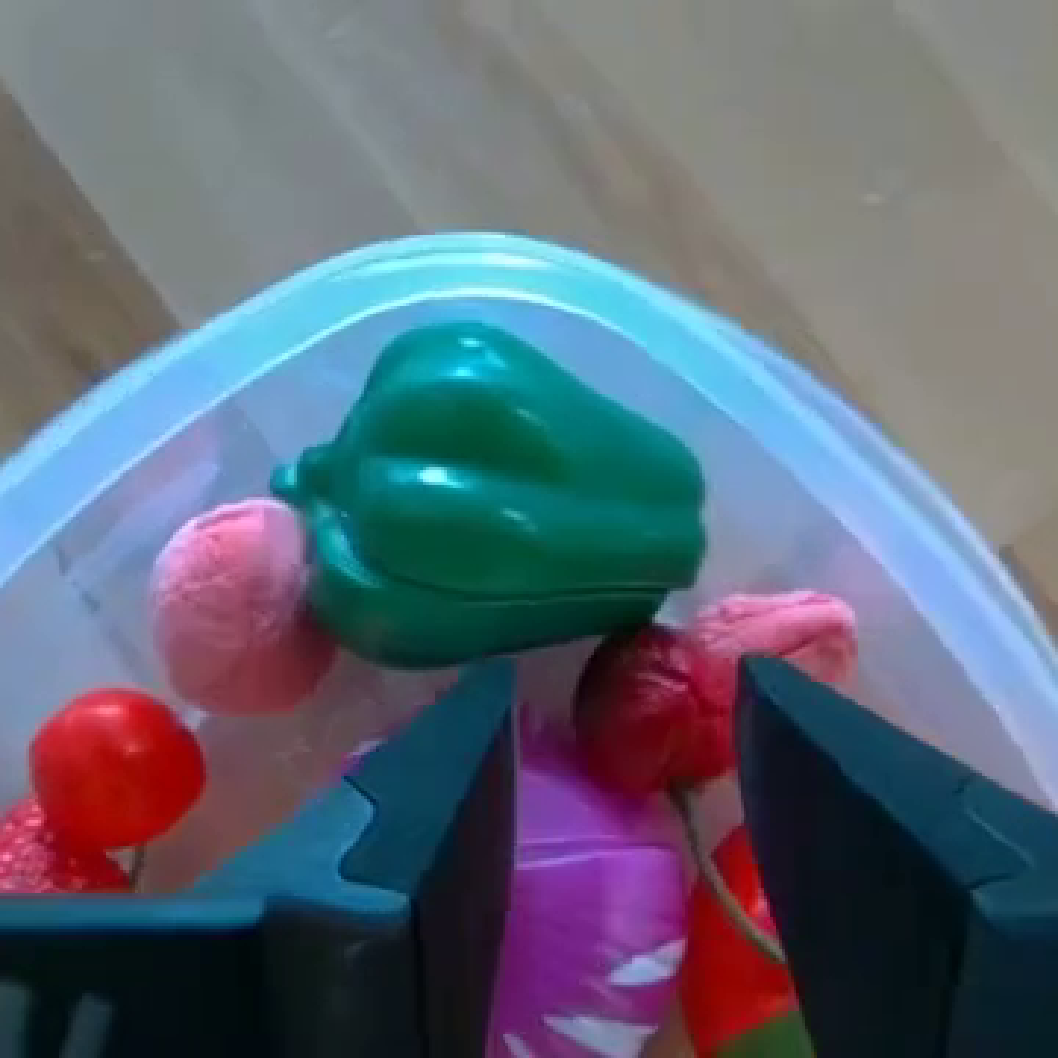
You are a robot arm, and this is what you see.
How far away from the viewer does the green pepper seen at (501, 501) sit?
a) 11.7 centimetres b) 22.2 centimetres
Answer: a
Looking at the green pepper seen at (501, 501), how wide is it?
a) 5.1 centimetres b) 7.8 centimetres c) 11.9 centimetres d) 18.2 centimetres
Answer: a
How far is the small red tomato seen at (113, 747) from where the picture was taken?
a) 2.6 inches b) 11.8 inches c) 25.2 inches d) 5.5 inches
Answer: d
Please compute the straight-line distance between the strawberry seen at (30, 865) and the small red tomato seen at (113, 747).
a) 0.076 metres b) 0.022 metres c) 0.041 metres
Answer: b
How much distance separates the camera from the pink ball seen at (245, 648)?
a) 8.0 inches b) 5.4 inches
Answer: b
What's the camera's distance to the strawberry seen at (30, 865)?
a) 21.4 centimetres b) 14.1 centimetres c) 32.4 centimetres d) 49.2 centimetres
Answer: b
